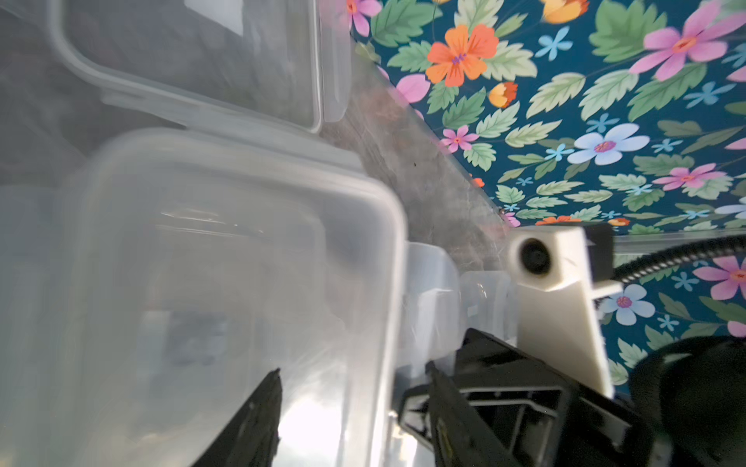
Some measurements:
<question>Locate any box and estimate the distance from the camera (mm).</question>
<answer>column 202, row 262, 180 mm</answer>
